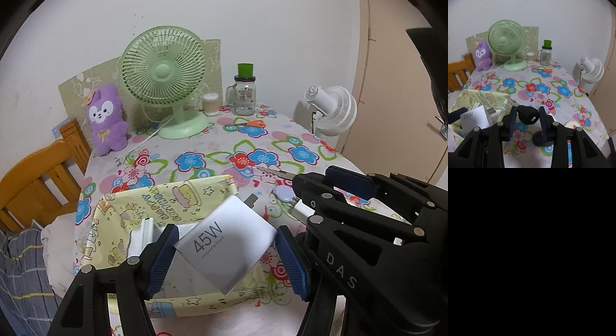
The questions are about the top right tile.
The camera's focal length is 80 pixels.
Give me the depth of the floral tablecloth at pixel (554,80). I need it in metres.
0.435 metres.
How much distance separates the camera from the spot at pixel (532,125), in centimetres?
24.1 centimetres.
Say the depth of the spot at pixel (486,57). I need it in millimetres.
481 millimetres.
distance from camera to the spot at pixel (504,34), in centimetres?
32.2 centimetres.
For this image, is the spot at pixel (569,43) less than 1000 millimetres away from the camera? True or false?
True.
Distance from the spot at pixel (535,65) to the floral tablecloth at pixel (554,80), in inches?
8.0 inches.
